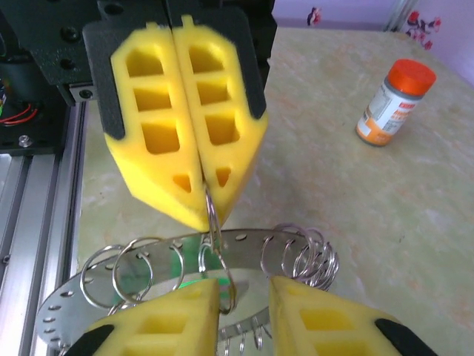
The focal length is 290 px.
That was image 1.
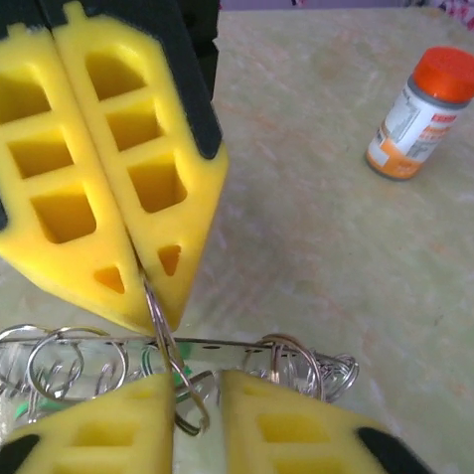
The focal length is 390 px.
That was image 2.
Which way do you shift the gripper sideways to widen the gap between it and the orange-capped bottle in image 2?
left
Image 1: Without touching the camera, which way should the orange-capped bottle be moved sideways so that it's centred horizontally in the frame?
left
